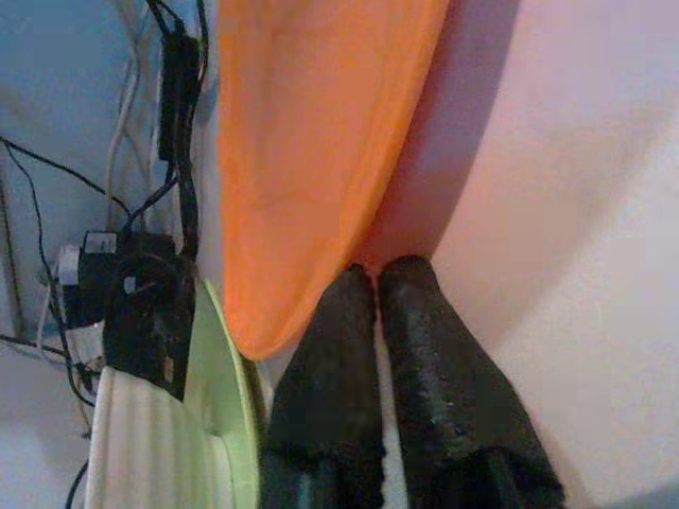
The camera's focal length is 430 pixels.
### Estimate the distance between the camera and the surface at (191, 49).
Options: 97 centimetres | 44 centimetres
44 centimetres

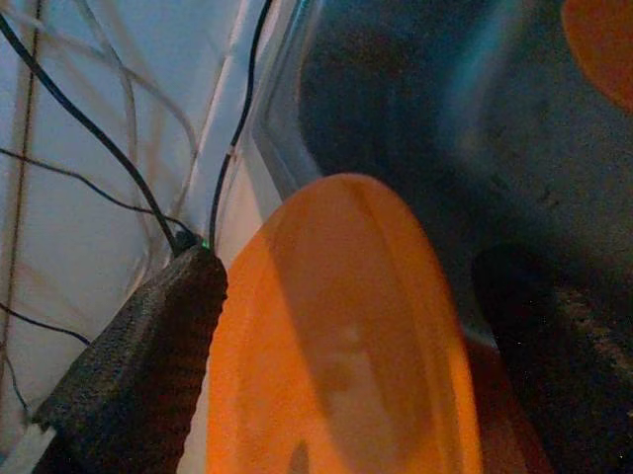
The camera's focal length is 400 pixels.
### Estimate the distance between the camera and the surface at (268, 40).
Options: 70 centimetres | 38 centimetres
38 centimetres

